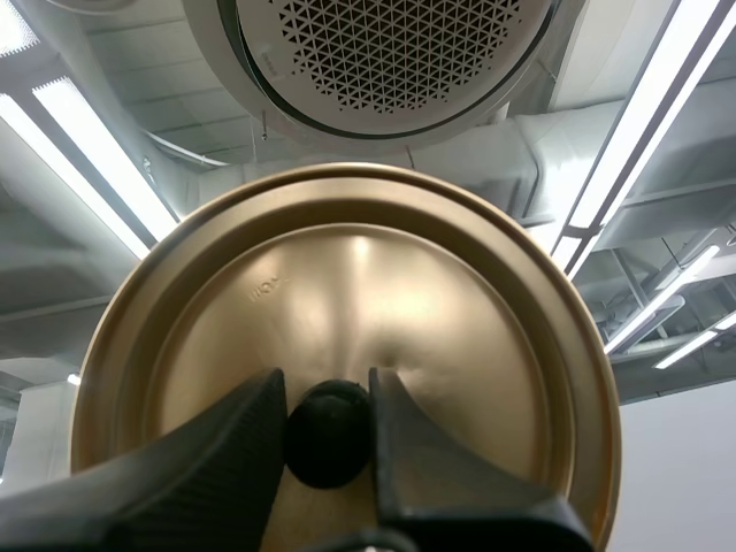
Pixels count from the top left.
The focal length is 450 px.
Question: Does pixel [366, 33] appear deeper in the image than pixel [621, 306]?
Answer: no

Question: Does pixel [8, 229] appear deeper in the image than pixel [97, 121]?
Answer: yes

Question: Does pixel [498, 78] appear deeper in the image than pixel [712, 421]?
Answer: yes

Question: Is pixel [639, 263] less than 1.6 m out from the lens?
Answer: no

